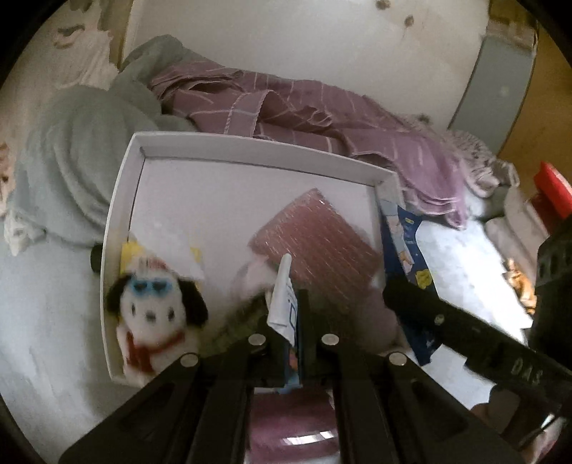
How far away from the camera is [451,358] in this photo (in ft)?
0.651

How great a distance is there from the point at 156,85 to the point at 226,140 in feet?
1.305

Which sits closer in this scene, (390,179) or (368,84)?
(390,179)

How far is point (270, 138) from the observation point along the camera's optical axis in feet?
0.687

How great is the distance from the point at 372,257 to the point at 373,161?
0.381 feet

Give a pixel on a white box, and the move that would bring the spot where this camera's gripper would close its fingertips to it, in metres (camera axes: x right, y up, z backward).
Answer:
[250, 157], offset (-0.037, 0.111, -0.061)

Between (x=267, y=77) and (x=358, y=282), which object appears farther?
(x=267, y=77)

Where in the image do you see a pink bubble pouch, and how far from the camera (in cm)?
(318, 239), 18.9 cm

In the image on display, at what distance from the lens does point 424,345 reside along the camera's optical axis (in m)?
0.102

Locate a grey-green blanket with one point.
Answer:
[75, 160]

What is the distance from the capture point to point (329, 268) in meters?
0.183

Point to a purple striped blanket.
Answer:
(321, 110)

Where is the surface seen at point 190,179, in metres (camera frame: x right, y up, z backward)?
(-0.091, 0.054, -0.178)

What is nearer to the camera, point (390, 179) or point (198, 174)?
point (198, 174)

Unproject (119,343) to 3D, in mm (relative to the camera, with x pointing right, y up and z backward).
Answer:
(-109, -67, -96)

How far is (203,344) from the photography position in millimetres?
132

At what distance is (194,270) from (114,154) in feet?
0.480

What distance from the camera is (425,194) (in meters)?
0.301

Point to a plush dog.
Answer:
(153, 314)

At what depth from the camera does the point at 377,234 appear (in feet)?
0.773

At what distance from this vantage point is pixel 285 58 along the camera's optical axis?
722mm

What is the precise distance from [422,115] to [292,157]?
1.299 metres
